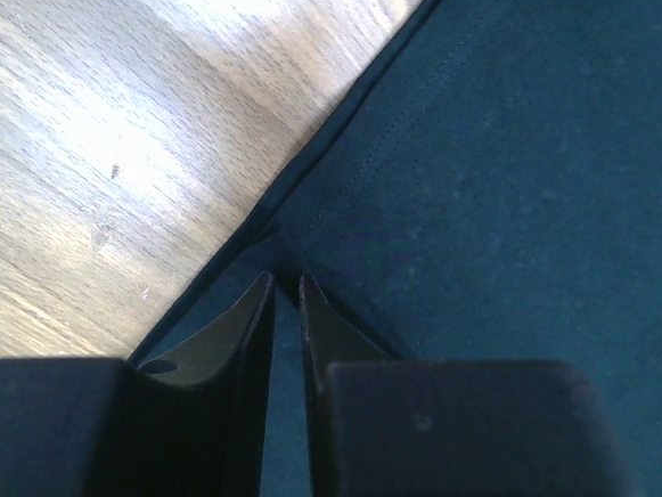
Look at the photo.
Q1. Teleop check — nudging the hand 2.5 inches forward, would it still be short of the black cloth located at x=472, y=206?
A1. no

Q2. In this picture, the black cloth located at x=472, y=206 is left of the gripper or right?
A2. right

